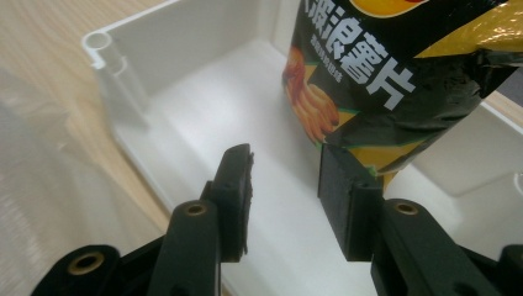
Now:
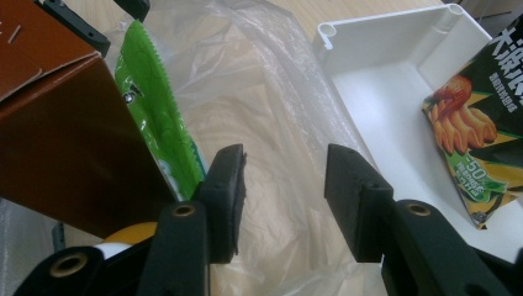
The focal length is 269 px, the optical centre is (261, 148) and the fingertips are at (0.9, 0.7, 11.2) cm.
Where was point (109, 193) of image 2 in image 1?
out of view
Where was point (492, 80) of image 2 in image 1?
[314, 45]
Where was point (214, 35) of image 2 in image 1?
out of view
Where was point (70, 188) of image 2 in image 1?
out of view
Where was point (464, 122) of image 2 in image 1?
[310, 103]
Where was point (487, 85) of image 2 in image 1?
[312, 52]
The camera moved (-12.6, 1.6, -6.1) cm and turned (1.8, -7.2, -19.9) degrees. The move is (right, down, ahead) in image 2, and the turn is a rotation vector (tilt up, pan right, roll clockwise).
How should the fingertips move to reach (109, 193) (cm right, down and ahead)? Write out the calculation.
Match in image 1: out of view, so can't triangulate
Estimated depth ≈ 12.7 cm
Right of the camera = (x - centre x) × depth / focal length = (109 - 261) × 12.7 / 269 = -7.2 cm
Down from the camera = (y - centre y) × depth / focal length = (193 - 148) × 12.7 / 269 = 2.1 cm
Offset = (right, down, depth) - fingertips = (-7.2, 2.1, 12.7) - (0.9, 0.7, 11.2) = (-8.1, 1.4, 1.5) cm
If I closed now, would that point be between the fingertips? no
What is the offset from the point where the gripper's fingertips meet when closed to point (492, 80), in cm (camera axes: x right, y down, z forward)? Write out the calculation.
Match in image 1: (314, 45)
Lens distortion: small
With the camera's turn undone = (314, 45) rotated by (-1.8, 7.2, 19.9) degrees = (381, 81)
Disparity in x = 381 - 492 = -111 px
Pixels from centre = 381 - 261 = 120 px
Depth = (focal length × move right - pixels from centre × move ahead) / disparity = (269 × (-12.6) - 120 × (-6.1)) / (-111) = (-3389.4 - (-732)) / (-111) = -2657.4 / (-111) = 23.9 cm
Right of the camera ≈ 20.8 cm
Down from the camera ≈ -6.1 cm
Offset = (right, down, depth) - fingertips = (20.8, -6.1, 23.9) - (0.9, 0.7, 11.2) = (19.9, -6.8, 12.7) cm
If I closed now, would that point be between the fingertips? no
